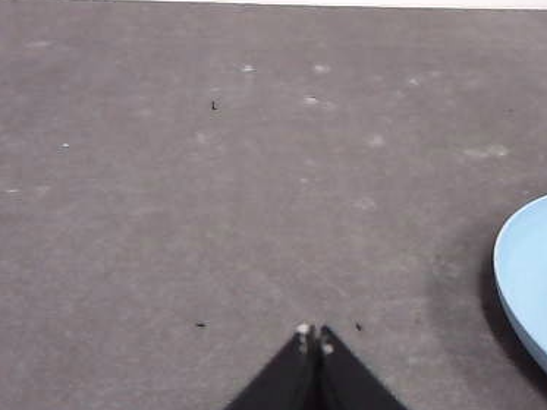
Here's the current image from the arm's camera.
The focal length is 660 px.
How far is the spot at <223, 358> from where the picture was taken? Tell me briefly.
Relative to the camera, the spot at <223, 358> sits at a depth of 11.2 inches.
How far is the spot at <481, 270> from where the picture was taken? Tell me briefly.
Relative to the camera, the spot at <481, 270> sits at a depth of 13.4 inches.
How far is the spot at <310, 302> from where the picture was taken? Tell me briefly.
Relative to the camera, the spot at <310, 302> sits at a depth of 12.5 inches.
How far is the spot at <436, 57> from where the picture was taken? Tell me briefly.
Relative to the camera, the spot at <436, 57> sits at a depth of 24.0 inches.
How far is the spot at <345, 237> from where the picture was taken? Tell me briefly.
Relative to the camera, the spot at <345, 237> sits at a depth of 14.3 inches.
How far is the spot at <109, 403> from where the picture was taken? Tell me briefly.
Relative to the camera, the spot at <109, 403> sits at a depth of 10.4 inches.
